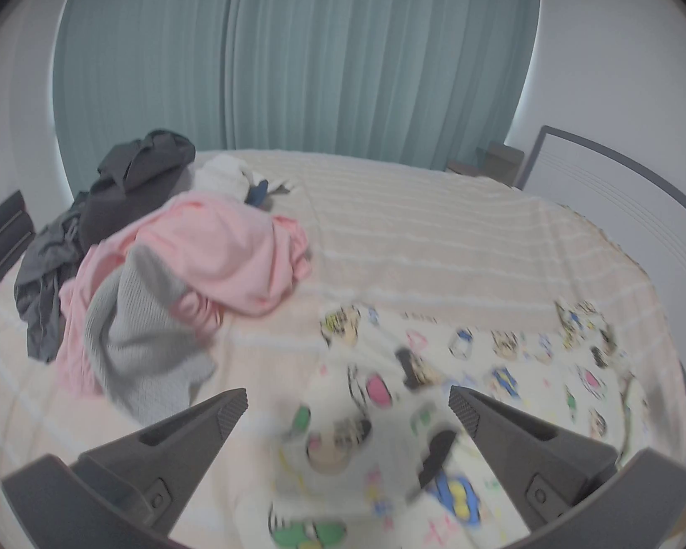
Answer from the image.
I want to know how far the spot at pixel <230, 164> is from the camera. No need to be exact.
289mm
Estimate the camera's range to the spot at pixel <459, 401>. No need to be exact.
77mm
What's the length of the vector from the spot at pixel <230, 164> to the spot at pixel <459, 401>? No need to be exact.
381mm
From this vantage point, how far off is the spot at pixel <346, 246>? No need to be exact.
336mm
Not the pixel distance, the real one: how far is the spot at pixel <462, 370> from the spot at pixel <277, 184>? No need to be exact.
494mm
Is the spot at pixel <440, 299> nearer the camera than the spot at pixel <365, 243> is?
yes
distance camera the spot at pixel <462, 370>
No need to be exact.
187mm
